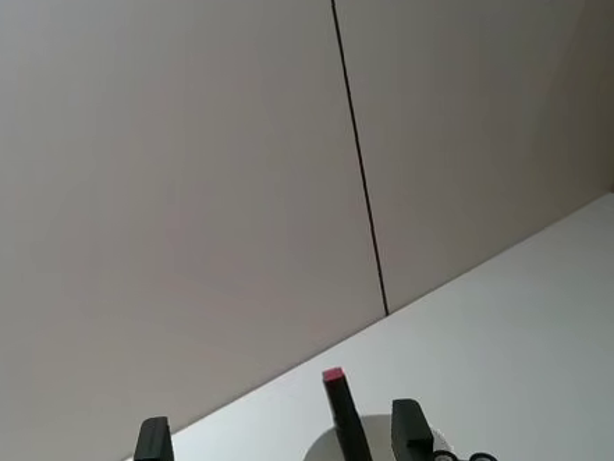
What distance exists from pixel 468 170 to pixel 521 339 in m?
0.214

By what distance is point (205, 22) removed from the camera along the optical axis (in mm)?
473

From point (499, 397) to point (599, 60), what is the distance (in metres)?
0.526

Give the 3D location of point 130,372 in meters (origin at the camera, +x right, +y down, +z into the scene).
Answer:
(-0.164, 0.132, 0.493)

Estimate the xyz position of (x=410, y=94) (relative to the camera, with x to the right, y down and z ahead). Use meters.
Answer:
(0.111, -0.149, 0.616)

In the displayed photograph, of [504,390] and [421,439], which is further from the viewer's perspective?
[504,390]

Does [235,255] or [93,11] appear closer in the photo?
[93,11]

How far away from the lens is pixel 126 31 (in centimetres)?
43.7

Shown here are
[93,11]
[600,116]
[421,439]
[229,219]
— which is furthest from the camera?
[600,116]

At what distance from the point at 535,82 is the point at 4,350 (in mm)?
679

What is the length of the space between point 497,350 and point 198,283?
31.4 centimetres

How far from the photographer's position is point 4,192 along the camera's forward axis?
408 mm

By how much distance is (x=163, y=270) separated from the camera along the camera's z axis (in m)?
0.494

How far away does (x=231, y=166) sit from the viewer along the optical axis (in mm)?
513

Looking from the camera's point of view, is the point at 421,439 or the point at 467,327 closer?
the point at 421,439

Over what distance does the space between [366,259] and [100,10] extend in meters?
0.371

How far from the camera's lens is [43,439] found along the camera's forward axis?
459 mm

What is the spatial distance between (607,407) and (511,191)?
0.330 metres

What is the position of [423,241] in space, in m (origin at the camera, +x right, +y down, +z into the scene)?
(0.139, 0.014, 0.673)

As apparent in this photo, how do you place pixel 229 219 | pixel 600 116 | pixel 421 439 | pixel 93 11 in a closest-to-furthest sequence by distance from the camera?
pixel 421 439 → pixel 93 11 → pixel 229 219 → pixel 600 116

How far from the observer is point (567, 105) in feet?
2.537

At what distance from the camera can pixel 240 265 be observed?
538mm

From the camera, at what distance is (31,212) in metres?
0.421
